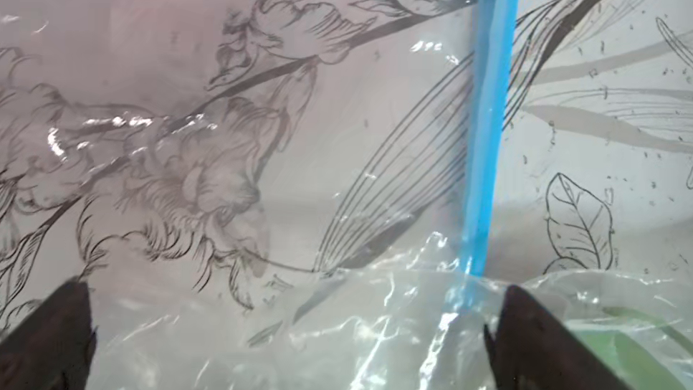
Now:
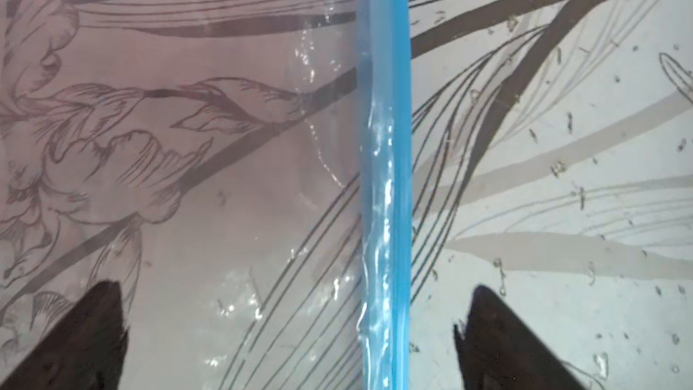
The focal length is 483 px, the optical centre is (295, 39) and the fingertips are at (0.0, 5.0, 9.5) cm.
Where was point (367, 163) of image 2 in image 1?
[482, 46]
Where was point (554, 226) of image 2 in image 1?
[588, 107]
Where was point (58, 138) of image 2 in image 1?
out of view
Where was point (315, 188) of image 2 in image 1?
[441, 59]
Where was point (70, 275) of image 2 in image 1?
[260, 89]
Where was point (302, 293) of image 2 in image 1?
[424, 124]
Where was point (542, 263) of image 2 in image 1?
[578, 128]
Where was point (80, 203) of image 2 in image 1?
[276, 42]
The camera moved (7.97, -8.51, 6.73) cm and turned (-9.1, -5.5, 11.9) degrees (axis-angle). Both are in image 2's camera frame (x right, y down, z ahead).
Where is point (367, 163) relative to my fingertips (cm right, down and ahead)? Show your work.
Same point in image 1: (482, 46)
Lens distortion: small
Corrected for the turn = (482, 46) rotated by (9.1, 5.5, -11.9) degrees = (530, -78)
Disparity in y = -78 − 163 = -241 px
Pixels from centre = -78 − 39 = -117 px
Depth = (focal length × move down − pixels from centre × move ahead) ÷ disparity = (483 × (-8.51) − (-117) × 6.73) ÷ (-241) = (-4110.33 − (-787.41)) ÷ (-241) = -3322.92 ÷ (-241) = 13.8 cm
Right of the camera ≈ 2.1 cm
Down from the camera ≈ 3.3 cm
From the fingertips = (right, down, depth) − fingertips = (2.1, 3.3, 13.8) − (0.0, 5.0, 9.5) = (2.1, -1.7, 4.3) cm
Between the fingers? no
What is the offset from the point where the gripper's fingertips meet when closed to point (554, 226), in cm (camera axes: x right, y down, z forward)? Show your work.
Same point in image 1: (588, 107)
Lens distortion: small
Corrected for the turn = (588, 107) rotated by (9.1, 5.5, -11.9) degrees = (656, -39)
Disparity in y = -39 − 226 = -265 px
Pixels from centre = -39 − 39 = -78 px
Depth = (focal length × move down − pixels from centre × move ahead) ÷ disparity = (483 × (-8.51) − (-78) × 6.73) ÷ (-265) = (-4110.33 − (-524.94)) ÷ (-265) = -3585.39 ÷ (-265) = 13.5 cm
Right of the camera ≈ 7.3 cm
Down from the camera ≈ 4.9 cm
From the fingertips = (right, down, depth) − fingertips = (7.3, 4.9, 13.5) − (0.0, 5.0, 9.5) = (7.3, -0.1, 4.0) cm
Between the fingers? no
